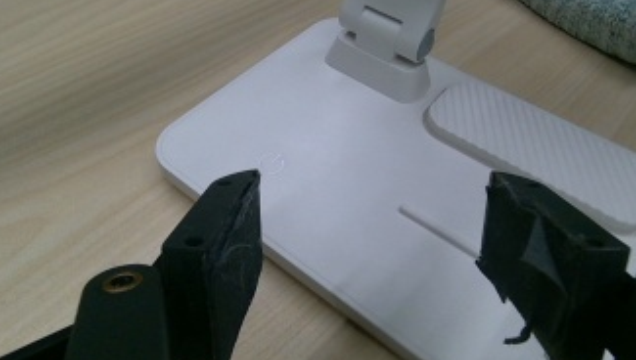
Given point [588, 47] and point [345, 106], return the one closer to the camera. Point [345, 106]
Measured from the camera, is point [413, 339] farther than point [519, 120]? No
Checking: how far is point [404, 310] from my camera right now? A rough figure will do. 5 in
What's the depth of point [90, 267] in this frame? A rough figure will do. 6 in
